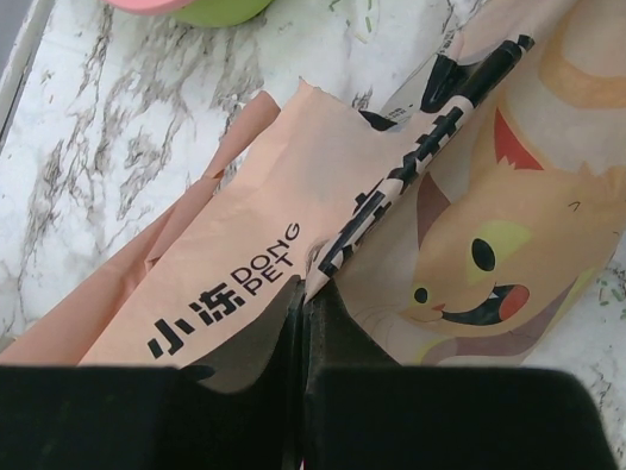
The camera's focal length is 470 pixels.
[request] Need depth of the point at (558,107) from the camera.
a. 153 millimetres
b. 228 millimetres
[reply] a
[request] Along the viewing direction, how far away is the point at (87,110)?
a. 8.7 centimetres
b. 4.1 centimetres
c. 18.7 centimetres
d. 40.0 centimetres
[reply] d
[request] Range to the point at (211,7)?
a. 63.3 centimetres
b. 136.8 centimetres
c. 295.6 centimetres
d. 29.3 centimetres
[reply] d
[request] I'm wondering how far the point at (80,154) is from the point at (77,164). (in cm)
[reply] 0.9 centimetres
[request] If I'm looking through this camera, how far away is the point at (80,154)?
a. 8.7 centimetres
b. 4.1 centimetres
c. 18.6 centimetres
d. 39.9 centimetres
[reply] d
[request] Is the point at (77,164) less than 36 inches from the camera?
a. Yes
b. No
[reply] a
